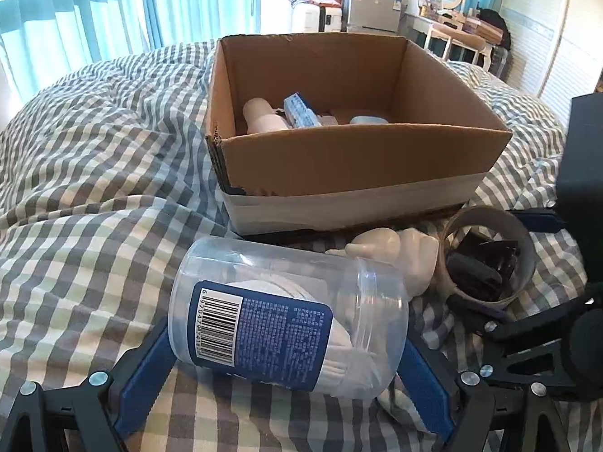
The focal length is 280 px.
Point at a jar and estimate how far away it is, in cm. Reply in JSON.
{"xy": [289, 317], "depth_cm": 8.8}
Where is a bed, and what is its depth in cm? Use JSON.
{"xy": [67, 188], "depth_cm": 14.7}
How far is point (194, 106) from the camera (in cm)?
30.4
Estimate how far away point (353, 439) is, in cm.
11.4
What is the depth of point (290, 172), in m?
0.15
